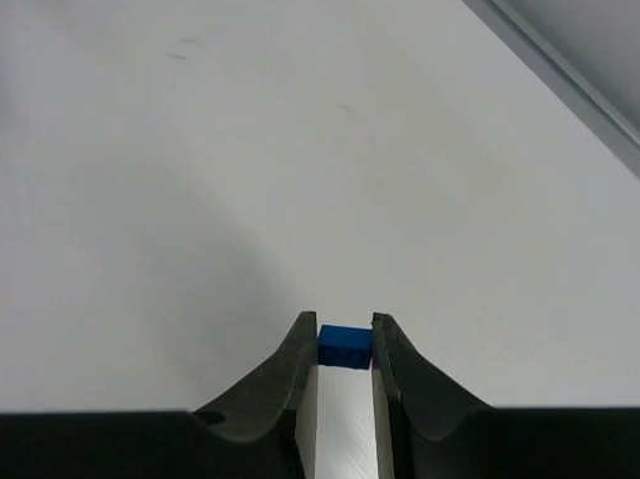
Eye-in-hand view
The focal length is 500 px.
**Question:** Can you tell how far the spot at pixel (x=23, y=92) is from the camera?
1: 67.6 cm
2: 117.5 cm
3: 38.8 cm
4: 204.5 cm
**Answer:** 3

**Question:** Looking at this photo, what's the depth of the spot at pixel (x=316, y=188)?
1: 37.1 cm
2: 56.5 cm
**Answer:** 1

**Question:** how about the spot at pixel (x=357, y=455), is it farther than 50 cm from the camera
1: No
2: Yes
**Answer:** 1

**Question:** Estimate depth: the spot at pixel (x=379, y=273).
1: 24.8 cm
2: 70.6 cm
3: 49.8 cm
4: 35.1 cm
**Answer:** 4

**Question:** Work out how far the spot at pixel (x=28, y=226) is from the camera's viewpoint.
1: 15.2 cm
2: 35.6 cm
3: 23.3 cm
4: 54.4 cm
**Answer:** 2

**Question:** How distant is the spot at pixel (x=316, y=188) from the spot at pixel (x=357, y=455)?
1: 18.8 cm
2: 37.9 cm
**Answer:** 1

